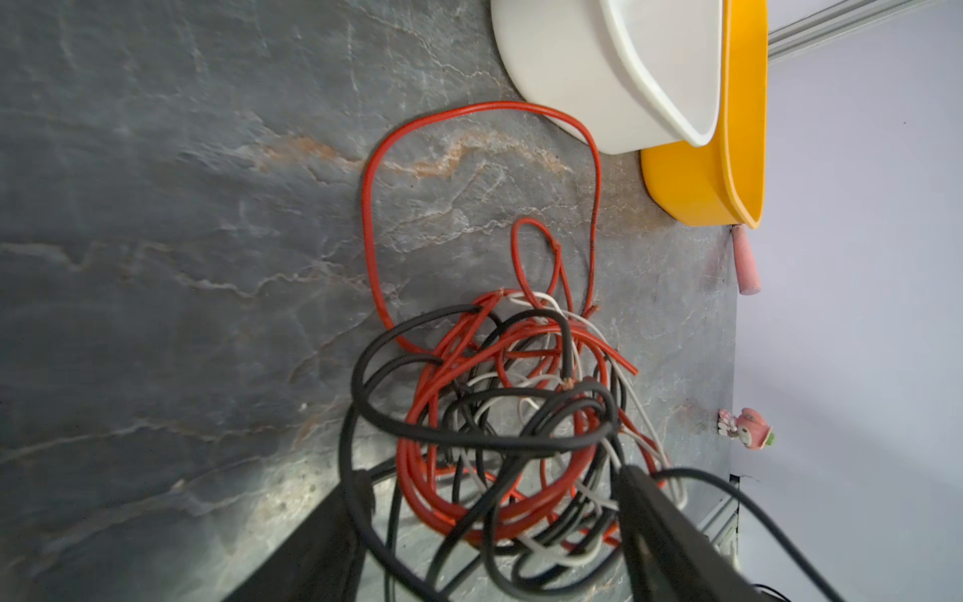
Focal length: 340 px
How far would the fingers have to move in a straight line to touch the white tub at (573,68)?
0.160 meters away.
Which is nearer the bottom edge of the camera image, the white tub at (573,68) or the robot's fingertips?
The robot's fingertips are nearer the bottom of the camera image than the white tub at (573,68).
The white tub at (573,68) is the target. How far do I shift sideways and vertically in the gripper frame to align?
Go 0.040 meters to the right and 0.105 meters up.
